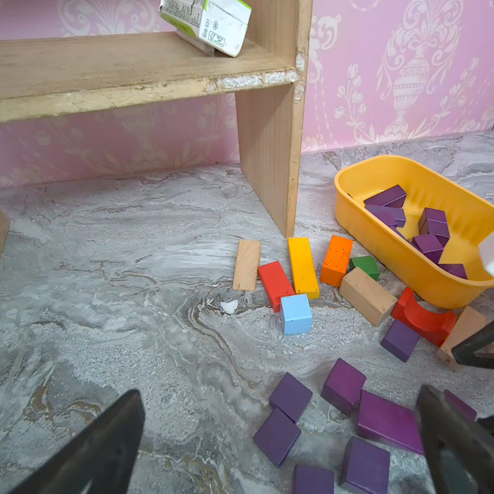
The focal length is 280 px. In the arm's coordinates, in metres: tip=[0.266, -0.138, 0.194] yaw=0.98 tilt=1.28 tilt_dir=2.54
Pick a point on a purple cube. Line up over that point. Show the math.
Purple cube: pixel (346, 379)
Where the gripper would land: (268, 488)
Offset right in the image ≈ 0.067 m
Offset up in the image ≈ 0.069 m
Image right, in the arm's axes = (cos(yaw), sin(yaw)) = (cos(0.98), sin(0.98)) = (0.557, 0.830)
Image up, in the arm's axes = (-sin(yaw), cos(yaw)) = (-0.830, 0.557)
Move = offset right × image right + offset up × image up = 0.067 × (0.557, 0.830) + 0.069 × (-0.830, 0.557) = (-0.020, 0.094) m
Goal = tip + move = (0.266, -0.138) + (-0.020, 0.094) = (0.246, -0.044) m
Length of the move = √((-0.020)² + 0.094²) = 0.096 m
Lined up before moving (within 0.02 m)? 0.096 ≥ 0.02, so no
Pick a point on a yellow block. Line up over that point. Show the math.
Yellow block: pixel (304, 275)
Where the gripper would land: (268, 488)
Offset right in the image ≈ 0.038 m
Offset up in the image ≈ 0.194 m
Image right, in the arm's axes = (cos(yaw), sin(yaw)) = (cos(0.98), sin(0.98)) = (0.557, 0.830)
Image up, in the arm's axes = (-sin(yaw), cos(yaw)) = (-0.830, 0.557)
Move = offset right × image right + offset up × image up = 0.038 × (0.557, 0.830) + 0.194 × (-0.830, 0.557) = (-0.140, 0.140) m
Goal = tip + move = (0.266, -0.138) + (-0.140, 0.140) = (0.126, 0.002) m
Length of the move = √((-0.140)² + 0.140²) = 0.198 m
Lined up before moving (within 0.02 m)? 0.198 ≥ 0.02, so no
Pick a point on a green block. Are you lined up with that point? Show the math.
Green block: pixel (364, 263)
Where the gripper would land: (268, 488)
Offset right in the image ≈ 0.121 m
Offset up in the image ≈ 0.217 m
Image right, in the arm's axes = (cos(yaw), sin(yaw)) = (cos(0.98), sin(0.98)) = (0.557, 0.830)
Image up, in the arm's axes = (-sin(yaw), cos(yaw)) = (-0.830, 0.557)
Move = offset right × image right + offset up × image up = 0.121 × (0.557, 0.830) + 0.217 × (-0.830, 0.557) = (-0.113, 0.221) m
Goal = tip + move = (0.266, -0.138) + (-0.113, 0.221) = (0.153, 0.083) m
Length of the move = √((-0.113)² + 0.221²) = 0.248 m
Lined up (within 0.02 m)? 0.248 ≥ 0.02, so no
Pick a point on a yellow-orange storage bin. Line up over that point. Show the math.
Yellow-orange storage bin: pixel (364, 179)
Where the gripper would land: (268, 488)
Offset right in the image ≈ 0.149 m
Offset up in the image ≈ 0.376 m
Image right, in the arm's axes = (cos(yaw), sin(yaw)) = (cos(0.98), sin(0.98)) = (0.557, 0.830)
Image up, in the arm's axes = (-sin(yaw), cos(yaw)) = (-0.830, 0.557)
Move = offset right × image right + offset up × image up = 0.149 × (0.557, 0.830) + 0.376 × (-0.830, 0.557) = (-0.229, 0.333) m
Goal = tip + move = (0.266, -0.138) + (-0.229, 0.333) = (0.037, 0.195) m
Length of the move = √((-0.229)² + 0.333²) = 0.404 m
Lined up before moving (within 0.02 m)? 0.404 ≥ 0.02, so no
